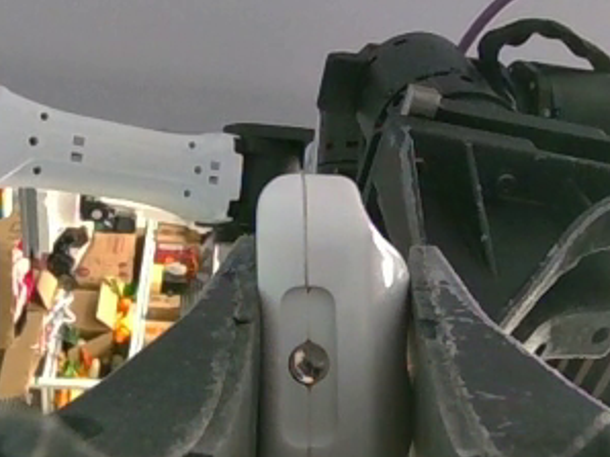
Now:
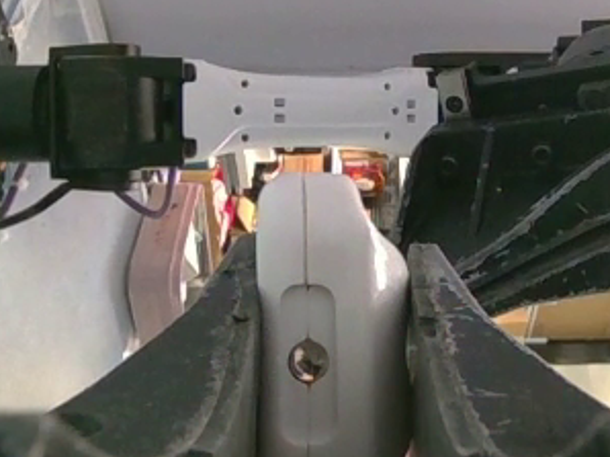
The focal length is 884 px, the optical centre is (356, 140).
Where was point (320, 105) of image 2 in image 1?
[120, 151]
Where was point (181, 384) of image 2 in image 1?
on the gripper
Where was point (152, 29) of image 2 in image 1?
out of view
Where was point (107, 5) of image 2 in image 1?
out of view
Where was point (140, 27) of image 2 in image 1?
out of view
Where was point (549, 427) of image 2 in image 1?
on the gripper
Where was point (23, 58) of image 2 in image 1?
out of view
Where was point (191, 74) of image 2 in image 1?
out of view
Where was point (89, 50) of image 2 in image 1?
out of view
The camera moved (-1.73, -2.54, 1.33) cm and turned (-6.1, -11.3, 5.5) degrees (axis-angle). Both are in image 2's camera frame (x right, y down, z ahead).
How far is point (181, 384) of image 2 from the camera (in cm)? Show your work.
In image 1: it moves with the camera, so can't triangulate
Depth: about 8.4 cm
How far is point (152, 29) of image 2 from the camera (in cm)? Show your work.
In image 1: out of view, so can't triangulate
Depth: about 90.5 cm
